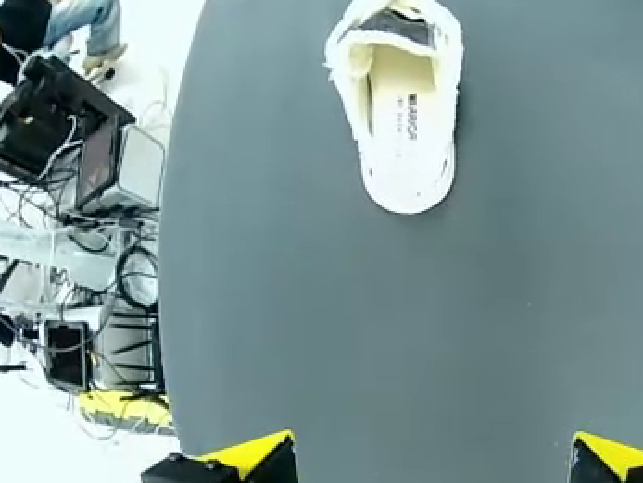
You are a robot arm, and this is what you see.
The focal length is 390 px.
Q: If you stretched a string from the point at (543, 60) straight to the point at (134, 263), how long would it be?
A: about 123.3cm
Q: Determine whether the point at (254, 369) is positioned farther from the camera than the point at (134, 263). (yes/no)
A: no
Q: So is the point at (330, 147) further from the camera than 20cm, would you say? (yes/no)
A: yes
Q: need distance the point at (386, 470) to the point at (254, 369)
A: about 14.5cm
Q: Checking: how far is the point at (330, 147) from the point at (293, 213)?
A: about 7.1cm
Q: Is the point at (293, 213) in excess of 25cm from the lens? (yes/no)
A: yes
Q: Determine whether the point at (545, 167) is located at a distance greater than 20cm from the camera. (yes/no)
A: yes
